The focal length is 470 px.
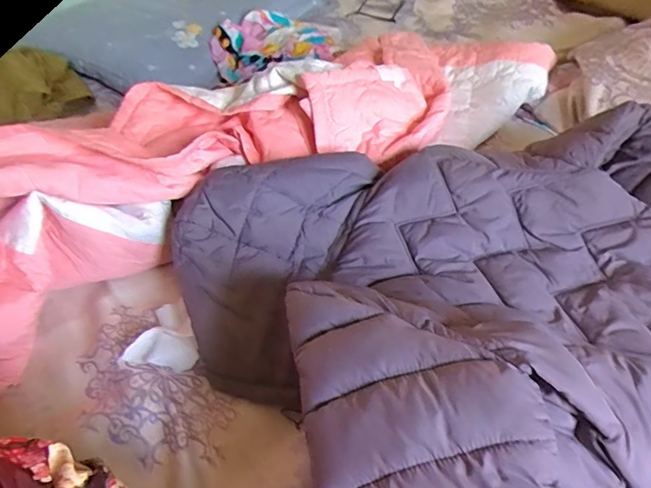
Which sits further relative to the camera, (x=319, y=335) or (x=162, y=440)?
(x=162, y=440)

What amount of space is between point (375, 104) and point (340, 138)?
0.263 ft

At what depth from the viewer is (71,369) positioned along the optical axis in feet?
1.94

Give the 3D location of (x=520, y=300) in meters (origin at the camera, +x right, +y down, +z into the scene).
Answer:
(0.242, 0.070, 0.570)

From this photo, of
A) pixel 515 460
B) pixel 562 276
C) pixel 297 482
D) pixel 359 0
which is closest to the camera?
pixel 515 460

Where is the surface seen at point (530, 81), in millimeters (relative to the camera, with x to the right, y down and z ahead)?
(369, -288, 868)

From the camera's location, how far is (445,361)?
373 mm

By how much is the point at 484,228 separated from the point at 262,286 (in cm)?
30.2

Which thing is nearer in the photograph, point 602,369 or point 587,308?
point 602,369

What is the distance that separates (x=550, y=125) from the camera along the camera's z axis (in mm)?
901

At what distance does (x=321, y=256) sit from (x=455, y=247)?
17.7 cm

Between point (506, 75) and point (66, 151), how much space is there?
0.72 m

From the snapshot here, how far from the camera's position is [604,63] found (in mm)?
863

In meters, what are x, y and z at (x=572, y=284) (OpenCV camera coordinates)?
(0.322, 0.053, 0.598)

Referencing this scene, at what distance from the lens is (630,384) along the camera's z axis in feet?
1.29

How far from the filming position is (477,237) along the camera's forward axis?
0.62 metres

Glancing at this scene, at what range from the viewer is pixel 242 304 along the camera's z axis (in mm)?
601

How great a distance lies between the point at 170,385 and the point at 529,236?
1.639ft

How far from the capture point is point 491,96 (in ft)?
2.88

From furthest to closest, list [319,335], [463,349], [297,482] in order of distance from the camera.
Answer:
[297,482]
[319,335]
[463,349]

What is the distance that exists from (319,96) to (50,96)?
523mm

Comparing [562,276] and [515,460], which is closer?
[515,460]

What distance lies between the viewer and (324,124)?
71.1 centimetres
